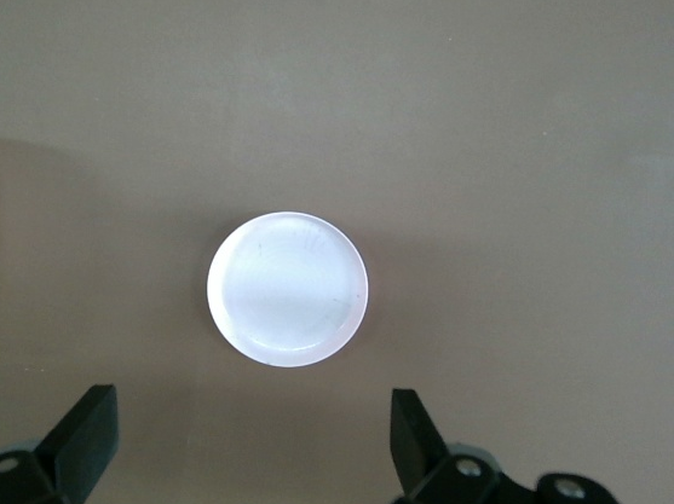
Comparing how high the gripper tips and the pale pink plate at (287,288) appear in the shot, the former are lower.
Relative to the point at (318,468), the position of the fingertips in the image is higher.
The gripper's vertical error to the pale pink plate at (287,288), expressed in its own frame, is 0.055 m down.
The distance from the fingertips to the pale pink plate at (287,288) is 0.390 m.
